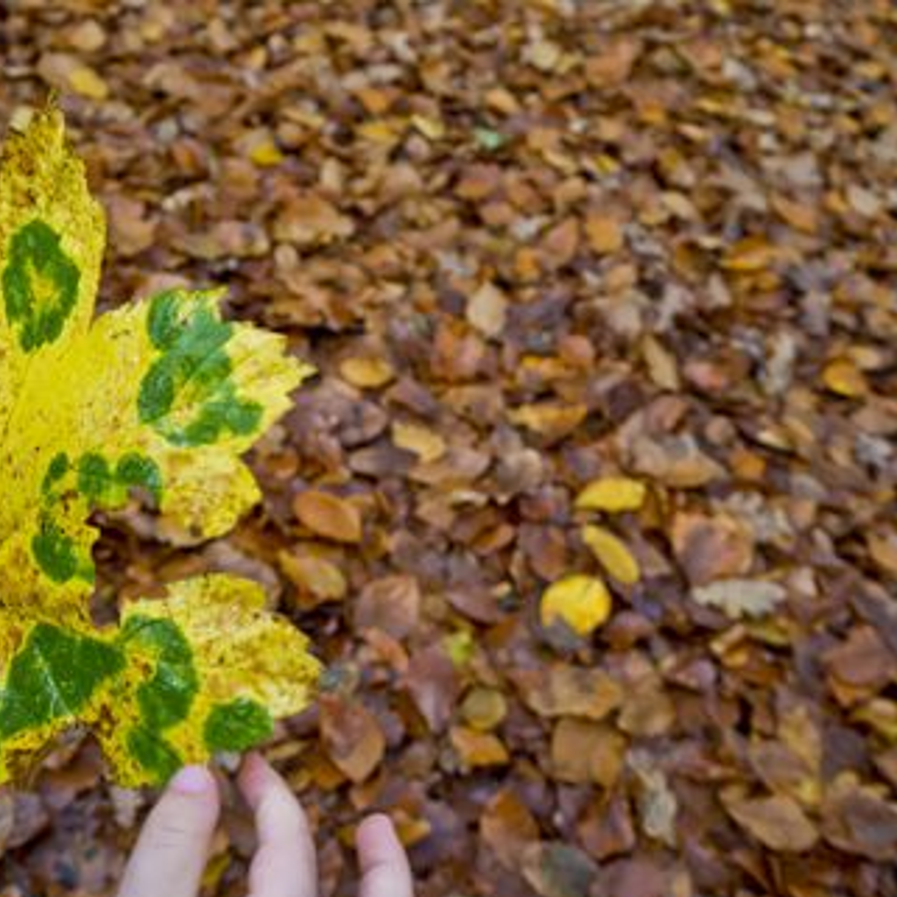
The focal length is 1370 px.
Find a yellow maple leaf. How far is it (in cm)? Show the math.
Position in the image: (37, 479)
Endpoints: (9, 143), (121, 781)
Size in pixels = sqrt((121 - 9)^2 + (781 - 143)^2) = 648 px
Physical size: about 12.4 cm
Distance from the camera = focal length * physical size / size in pixels = 1370 * 12.4 / 648 = 26.2 cm
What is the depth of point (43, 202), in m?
0.259
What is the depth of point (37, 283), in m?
0.262
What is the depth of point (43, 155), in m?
0.256
